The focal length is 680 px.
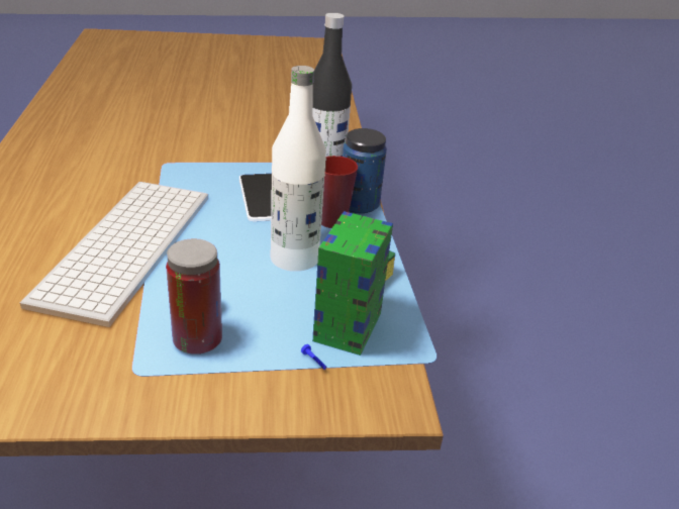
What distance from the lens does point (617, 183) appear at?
2686 mm

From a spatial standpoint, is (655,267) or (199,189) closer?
(199,189)

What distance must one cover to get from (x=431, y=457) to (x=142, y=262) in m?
0.839

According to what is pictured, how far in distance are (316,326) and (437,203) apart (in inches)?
64.23

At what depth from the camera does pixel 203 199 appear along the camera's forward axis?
116.9 cm

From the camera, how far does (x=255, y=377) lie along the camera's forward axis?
33.47 inches

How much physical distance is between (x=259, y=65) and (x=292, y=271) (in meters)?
0.911

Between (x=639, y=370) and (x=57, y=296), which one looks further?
(x=639, y=370)

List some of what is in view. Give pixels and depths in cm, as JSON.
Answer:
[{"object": "jar", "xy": [194, 295], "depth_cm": 81.3}, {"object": "cup", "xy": [337, 188], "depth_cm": 109.3}, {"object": "phone", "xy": [257, 196], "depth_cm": 119.8}]

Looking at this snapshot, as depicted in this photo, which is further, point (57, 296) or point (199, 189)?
point (199, 189)

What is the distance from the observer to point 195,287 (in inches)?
31.74

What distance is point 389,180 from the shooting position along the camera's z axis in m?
2.574

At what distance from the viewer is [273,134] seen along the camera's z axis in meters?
1.433

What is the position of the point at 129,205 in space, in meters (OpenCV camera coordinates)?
(-0.348, -0.081, 1.128)

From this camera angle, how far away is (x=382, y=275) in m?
0.901

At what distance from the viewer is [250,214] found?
1.147 meters

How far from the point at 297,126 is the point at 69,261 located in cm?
38.9

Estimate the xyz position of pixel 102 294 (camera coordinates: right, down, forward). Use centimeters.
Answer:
(-32.5, 5.5, 93.2)
